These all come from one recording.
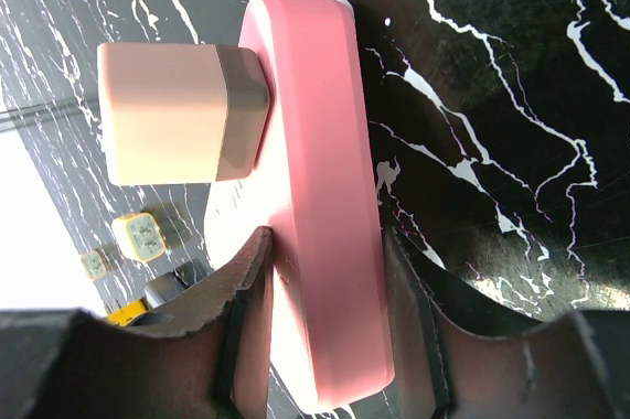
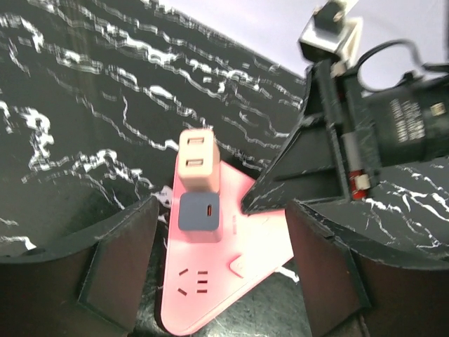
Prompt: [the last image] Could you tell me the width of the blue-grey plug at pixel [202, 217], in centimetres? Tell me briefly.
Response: Width-wise, the blue-grey plug at pixel [202, 217] comes in at 2.8 centimetres.

